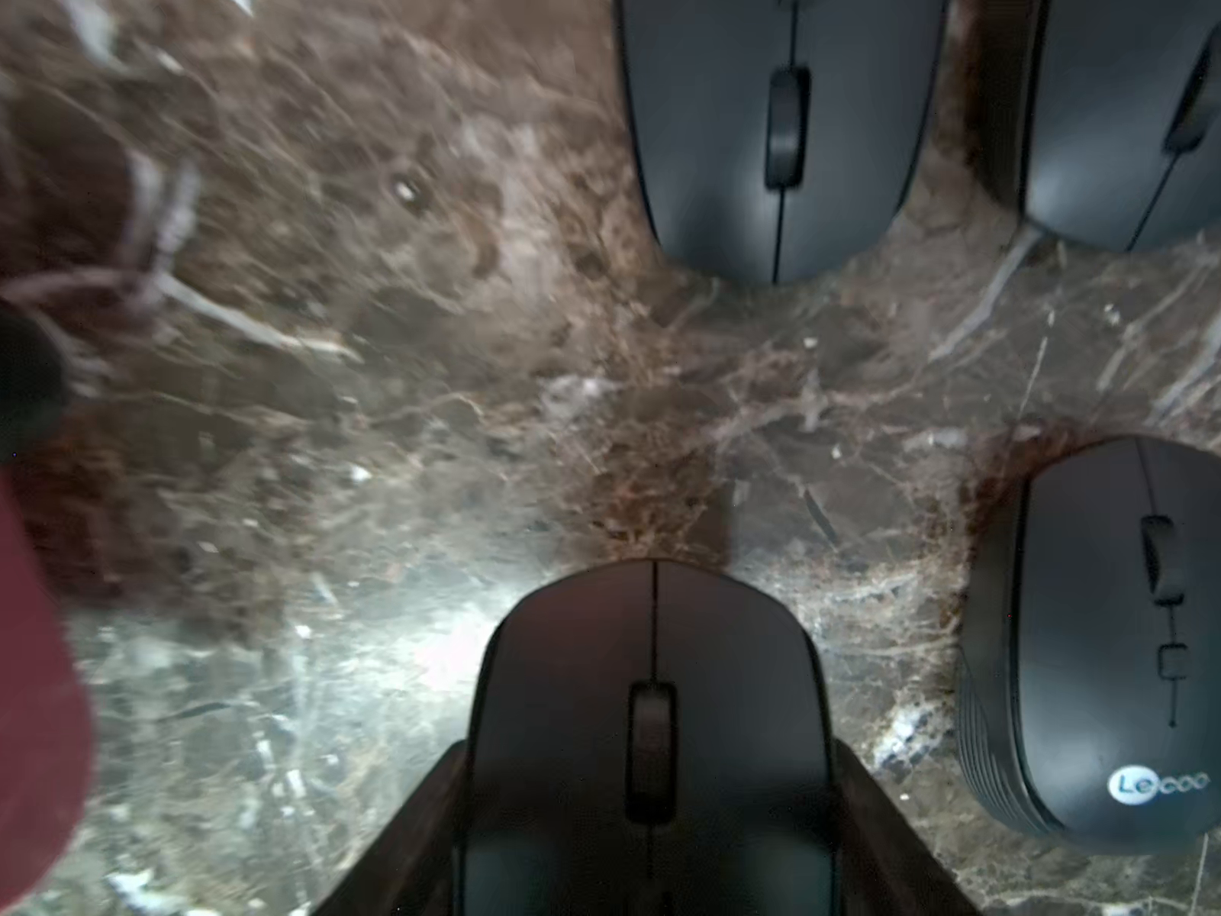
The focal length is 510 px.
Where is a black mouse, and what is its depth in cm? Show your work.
Position in the image: (776, 93)
Endpoints: (634, 141), (919, 141)
Size in the image = 919 - 634 = 285 px
Physical size ~ 5.1 cm
Depth = focal length * physical size / size in the image = 510 * 5.1 / 285 = 9.1 cm
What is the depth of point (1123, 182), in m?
0.096
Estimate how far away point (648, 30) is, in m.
0.086
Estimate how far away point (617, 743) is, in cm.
7.4
